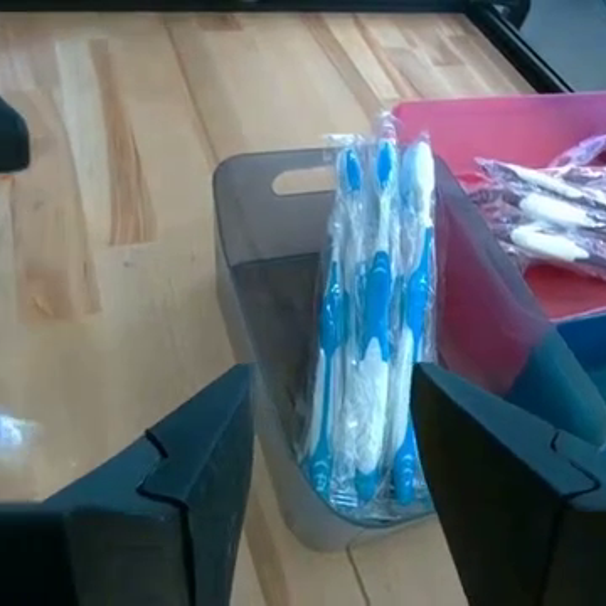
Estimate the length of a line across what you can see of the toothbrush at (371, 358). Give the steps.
True span ≈ 18.2 cm
Endpoints: (363, 502), (386, 136)
Span in the image = √((386 - 363)² + (502 - 136)²) = 367 px
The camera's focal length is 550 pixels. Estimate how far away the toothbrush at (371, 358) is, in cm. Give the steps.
Depth = focal length · true span / span in the image = 550 · 18.2 / 367 = 27.3 cm
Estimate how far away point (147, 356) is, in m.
0.302
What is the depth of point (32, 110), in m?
0.402
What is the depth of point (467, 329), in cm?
31.6
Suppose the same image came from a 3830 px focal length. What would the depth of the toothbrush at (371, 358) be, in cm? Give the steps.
Depth = focal length · true span / span in the image = 3830 · 18.2 / 367 = 189.9 cm
